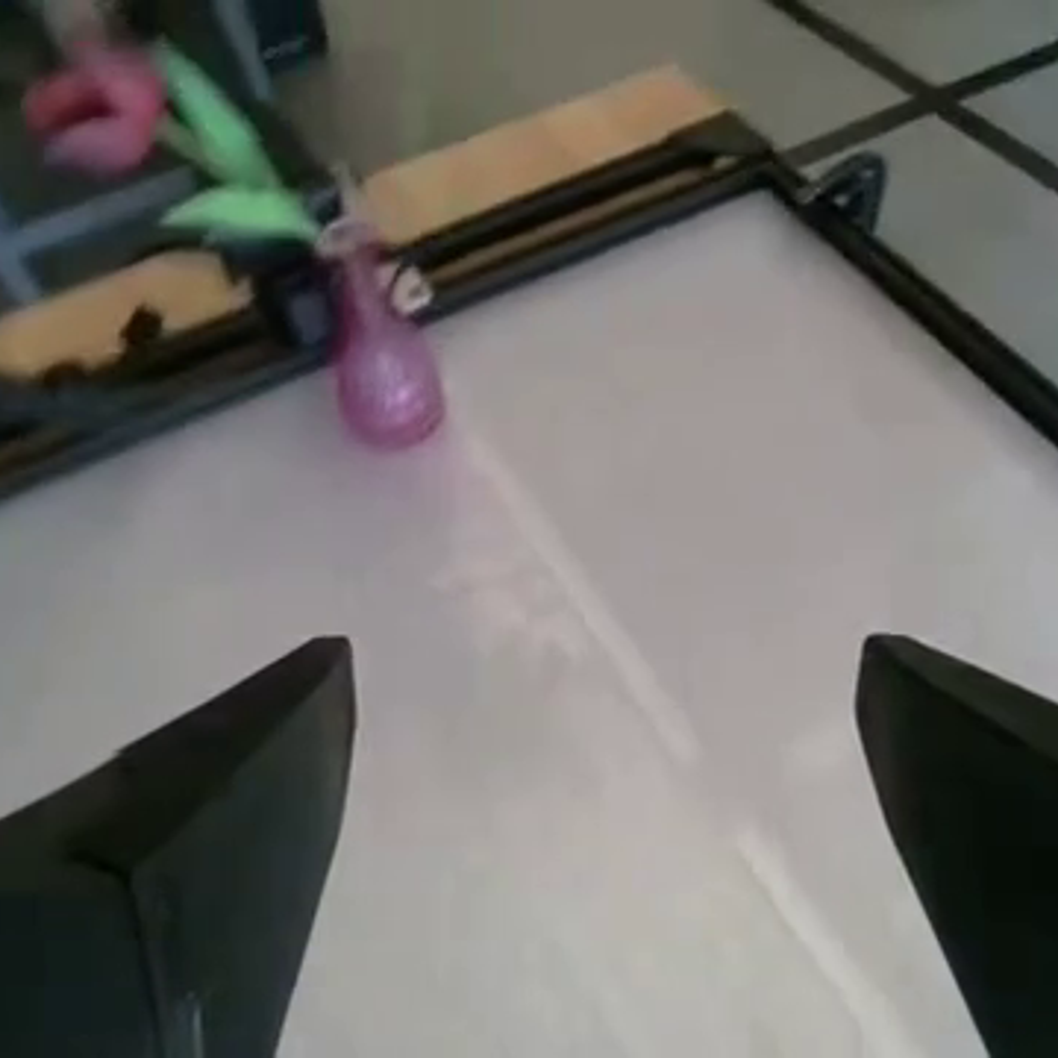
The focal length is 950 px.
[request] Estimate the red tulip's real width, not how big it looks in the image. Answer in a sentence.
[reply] The red tulip is approximately 56 millimetres in width.
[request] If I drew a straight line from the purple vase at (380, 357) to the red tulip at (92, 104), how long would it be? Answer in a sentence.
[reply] The purple vase at (380, 357) and the red tulip at (92, 104) are 241 millimetres apart.
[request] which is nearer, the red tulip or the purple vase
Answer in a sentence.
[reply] The nearer to the camera, of the red tulip and the purple vase, is the red tulip.
